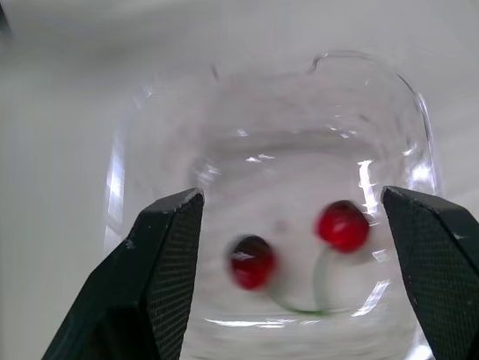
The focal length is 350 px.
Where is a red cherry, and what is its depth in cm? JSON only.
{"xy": [344, 227], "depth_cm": 19.4}
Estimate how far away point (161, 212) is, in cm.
7.7
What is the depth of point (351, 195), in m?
0.223
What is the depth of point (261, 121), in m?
0.246
